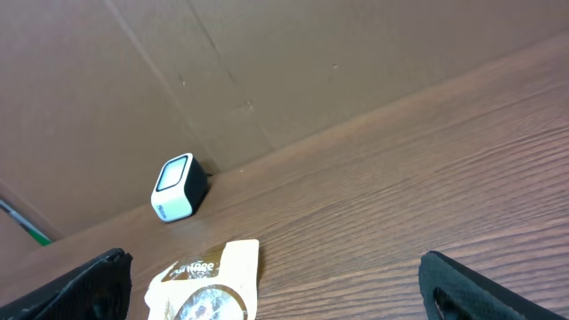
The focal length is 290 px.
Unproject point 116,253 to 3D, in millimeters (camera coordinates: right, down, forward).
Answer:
(-51, 29, 88)

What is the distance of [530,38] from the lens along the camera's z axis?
0.495m

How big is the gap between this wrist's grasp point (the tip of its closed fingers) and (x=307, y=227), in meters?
0.300

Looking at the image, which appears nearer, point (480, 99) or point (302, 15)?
point (480, 99)

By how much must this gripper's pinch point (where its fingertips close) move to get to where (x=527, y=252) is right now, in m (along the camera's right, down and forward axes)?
(0.202, 0.042, 0.139)

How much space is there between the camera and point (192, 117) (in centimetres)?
64.0

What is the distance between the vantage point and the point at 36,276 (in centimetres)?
70.7

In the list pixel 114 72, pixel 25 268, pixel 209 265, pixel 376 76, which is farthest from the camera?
pixel 25 268

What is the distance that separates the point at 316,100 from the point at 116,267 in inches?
21.24

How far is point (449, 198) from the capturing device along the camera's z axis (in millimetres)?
316

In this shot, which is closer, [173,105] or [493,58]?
[493,58]

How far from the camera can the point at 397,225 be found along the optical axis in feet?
1.049

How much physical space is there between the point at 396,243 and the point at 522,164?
0.532ft

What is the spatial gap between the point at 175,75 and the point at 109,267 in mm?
575

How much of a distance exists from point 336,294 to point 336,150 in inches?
11.21

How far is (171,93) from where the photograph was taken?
0.615m

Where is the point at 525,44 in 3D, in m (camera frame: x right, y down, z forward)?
(0.427, -0.201, 0.500)

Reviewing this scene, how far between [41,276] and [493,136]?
974 mm

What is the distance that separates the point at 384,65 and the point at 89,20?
0.575 meters

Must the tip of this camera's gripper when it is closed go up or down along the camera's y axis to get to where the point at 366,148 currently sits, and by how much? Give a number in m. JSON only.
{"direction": "up", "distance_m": 0.053}

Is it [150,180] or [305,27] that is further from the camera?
[150,180]

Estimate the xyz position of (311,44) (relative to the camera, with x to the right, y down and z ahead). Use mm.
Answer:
(55, -213, 537)

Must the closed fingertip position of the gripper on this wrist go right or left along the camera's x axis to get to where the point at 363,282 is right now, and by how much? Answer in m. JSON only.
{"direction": "right", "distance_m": 0.080}

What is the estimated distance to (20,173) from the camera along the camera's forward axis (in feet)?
2.581

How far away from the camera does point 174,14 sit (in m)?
0.534

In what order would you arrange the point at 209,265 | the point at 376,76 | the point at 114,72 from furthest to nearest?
the point at 114,72
the point at 376,76
the point at 209,265

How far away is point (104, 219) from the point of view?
840 mm
